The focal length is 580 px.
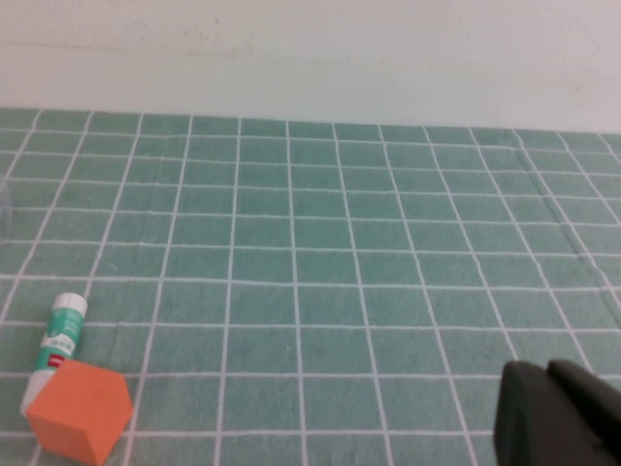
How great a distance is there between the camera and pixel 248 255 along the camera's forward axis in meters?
0.46

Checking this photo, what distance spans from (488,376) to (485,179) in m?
0.24

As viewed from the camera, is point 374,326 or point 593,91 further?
point 593,91

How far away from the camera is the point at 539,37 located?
591mm

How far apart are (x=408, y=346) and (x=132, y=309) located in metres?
0.19

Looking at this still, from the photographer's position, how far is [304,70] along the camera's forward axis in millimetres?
599

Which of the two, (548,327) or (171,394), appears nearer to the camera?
(171,394)

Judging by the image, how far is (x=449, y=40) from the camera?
1.926 feet

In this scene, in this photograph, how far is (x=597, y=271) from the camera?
0.48m

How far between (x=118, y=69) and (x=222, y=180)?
0.548 ft

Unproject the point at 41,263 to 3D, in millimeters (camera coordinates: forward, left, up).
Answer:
(433, 192, -17)

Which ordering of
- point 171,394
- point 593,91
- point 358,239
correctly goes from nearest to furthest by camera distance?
point 171,394 < point 358,239 < point 593,91

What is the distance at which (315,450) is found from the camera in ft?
1.10

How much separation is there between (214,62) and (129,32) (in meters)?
0.08

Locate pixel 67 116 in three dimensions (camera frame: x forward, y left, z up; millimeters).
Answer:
(599, 239, 126)

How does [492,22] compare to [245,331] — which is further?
[492,22]

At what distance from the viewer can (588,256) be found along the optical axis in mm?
496

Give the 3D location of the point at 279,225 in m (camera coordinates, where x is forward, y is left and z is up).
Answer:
(0.492, 0.020, 0.013)

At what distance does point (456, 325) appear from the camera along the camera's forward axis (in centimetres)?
42.2

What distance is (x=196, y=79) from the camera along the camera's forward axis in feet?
1.97

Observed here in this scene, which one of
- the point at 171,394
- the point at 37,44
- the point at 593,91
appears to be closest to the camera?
the point at 171,394

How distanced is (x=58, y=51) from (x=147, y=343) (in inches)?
13.43

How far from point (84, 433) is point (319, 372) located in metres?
0.15
